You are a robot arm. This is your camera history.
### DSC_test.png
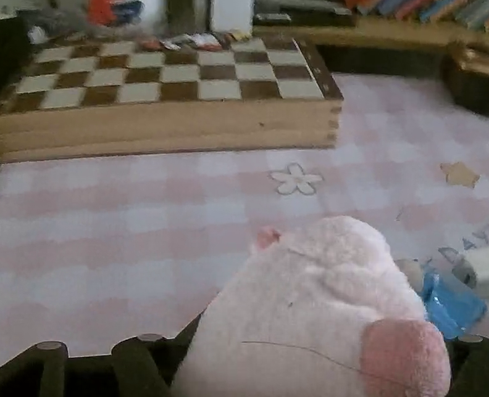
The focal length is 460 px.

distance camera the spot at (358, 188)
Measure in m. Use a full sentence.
The camera's distance to the spot at (358, 188) comes out to 0.337 m.
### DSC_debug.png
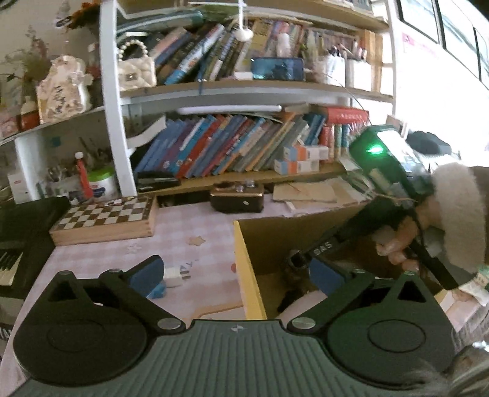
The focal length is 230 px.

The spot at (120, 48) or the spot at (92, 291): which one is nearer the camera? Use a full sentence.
Of the spot at (92, 291) and the spot at (120, 48), the one nearer the lens is the spot at (92, 291).
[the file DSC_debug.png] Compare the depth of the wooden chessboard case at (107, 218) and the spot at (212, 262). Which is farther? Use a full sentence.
Of the two, the wooden chessboard case at (107, 218) and the spot at (212, 262), the farther is the wooden chessboard case at (107, 218).
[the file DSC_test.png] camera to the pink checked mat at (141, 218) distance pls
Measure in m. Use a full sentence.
The distance from the camera to the pink checked mat at (141, 218) is 0.304 m.
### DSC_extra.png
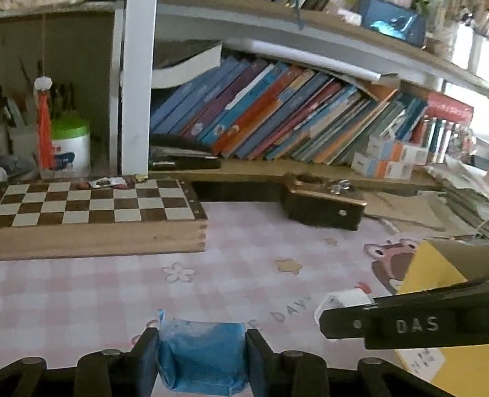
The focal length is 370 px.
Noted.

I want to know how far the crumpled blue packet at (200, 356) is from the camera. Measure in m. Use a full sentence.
The range from the camera to the crumpled blue packet at (200, 356) is 0.120 m.
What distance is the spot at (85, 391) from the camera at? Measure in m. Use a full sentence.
The distance between the lens and the spot at (85, 391) is 0.070 m.
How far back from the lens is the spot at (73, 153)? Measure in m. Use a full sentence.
Looking through the camera, the spot at (73, 153) is about 0.544 m away.
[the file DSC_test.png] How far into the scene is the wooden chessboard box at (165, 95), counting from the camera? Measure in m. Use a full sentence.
The z-distance from the camera to the wooden chessboard box at (165, 95) is 0.339 m.
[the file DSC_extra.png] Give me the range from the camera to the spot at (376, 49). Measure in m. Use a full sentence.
The camera's distance to the spot at (376, 49) comes out to 0.714 m.
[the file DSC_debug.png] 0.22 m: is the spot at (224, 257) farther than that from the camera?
yep
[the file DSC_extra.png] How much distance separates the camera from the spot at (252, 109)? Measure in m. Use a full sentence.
Relative to the camera, the spot at (252, 109) sits at a depth of 0.643 m.
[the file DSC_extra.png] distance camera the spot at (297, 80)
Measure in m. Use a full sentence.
The camera is separated from the spot at (297, 80) by 0.652 m.
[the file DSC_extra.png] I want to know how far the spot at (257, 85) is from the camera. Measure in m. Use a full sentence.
The camera's distance to the spot at (257, 85) comes out to 0.629 m.
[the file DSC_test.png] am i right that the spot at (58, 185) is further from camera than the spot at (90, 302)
yep
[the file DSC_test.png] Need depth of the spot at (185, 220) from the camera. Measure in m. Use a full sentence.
Seen from the camera, the spot at (185, 220) lies at a depth of 0.304 m.
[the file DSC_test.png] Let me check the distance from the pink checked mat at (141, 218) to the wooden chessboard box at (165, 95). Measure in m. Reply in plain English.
Straight-line distance, the pink checked mat at (141, 218) to the wooden chessboard box at (165, 95): 0.097 m.
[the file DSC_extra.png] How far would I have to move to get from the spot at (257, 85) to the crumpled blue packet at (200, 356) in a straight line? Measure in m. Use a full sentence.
A straight line from the spot at (257, 85) to the crumpled blue packet at (200, 356) would be 0.572 m long.
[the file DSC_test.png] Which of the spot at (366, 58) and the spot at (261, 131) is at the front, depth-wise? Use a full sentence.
Of the spot at (366, 58) and the spot at (261, 131), the shallower in depth is the spot at (261, 131).
